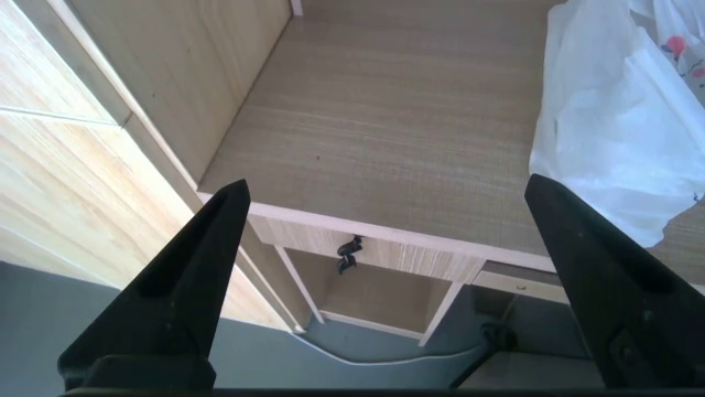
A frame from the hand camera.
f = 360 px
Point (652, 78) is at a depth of 10.3 inches.
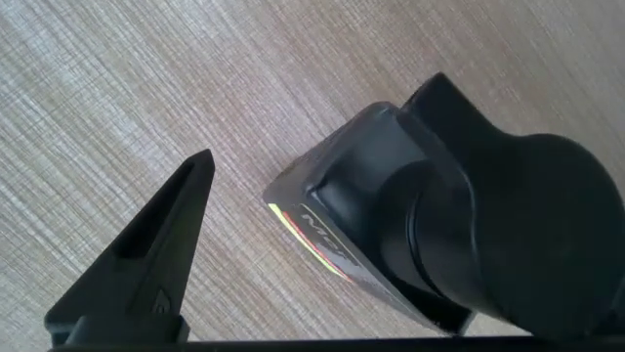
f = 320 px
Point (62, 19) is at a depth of 6.3 inches.
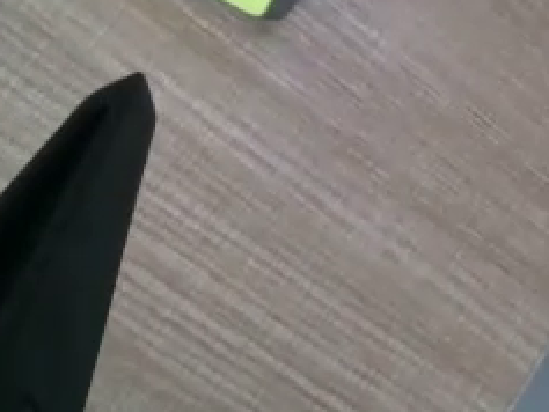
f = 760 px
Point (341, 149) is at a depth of 9.6 inches.
